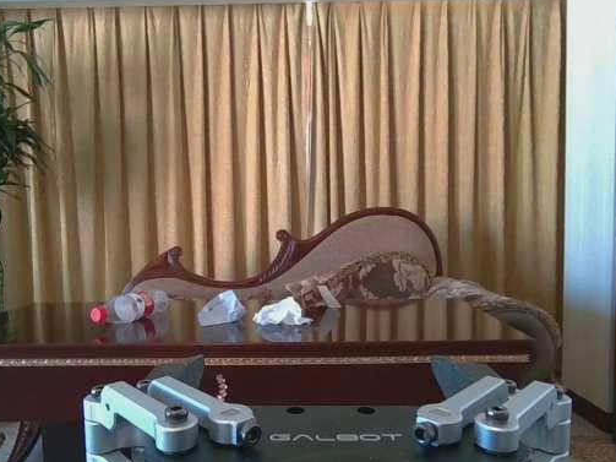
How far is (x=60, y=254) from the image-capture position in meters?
3.005

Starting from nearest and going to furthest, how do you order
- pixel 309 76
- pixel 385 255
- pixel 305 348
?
pixel 305 348 → pixel 385 255 → pixel 309 76

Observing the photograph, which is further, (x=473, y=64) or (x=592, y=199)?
(x=473, y=64)

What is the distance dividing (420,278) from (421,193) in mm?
993

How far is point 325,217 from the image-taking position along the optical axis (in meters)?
3.020

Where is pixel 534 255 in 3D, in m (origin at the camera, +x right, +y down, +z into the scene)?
(1.439, 0.157, 3.066)

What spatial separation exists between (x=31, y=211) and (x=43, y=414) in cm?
249.8

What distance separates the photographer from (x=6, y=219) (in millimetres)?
2990

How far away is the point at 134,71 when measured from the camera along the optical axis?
3.000m

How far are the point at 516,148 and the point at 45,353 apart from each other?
2.945 metres

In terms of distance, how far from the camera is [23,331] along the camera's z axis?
3.225 ft

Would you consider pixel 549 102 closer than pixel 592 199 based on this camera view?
No

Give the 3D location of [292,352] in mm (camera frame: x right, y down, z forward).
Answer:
(-29, 222, 868)

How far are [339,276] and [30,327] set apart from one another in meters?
1.446

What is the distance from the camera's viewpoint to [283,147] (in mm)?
2991

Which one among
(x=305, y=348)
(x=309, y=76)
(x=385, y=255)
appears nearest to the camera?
(x=305, y=348)

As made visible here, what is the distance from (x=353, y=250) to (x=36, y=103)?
220.3 centimetres

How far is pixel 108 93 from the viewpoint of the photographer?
299.8cm

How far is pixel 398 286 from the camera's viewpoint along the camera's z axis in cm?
219.5

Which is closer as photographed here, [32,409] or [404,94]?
[32,409]

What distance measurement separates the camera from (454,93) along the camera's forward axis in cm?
306.6

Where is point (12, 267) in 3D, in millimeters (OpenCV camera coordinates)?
(-1893, 235, 3001)

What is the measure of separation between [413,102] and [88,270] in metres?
2.320
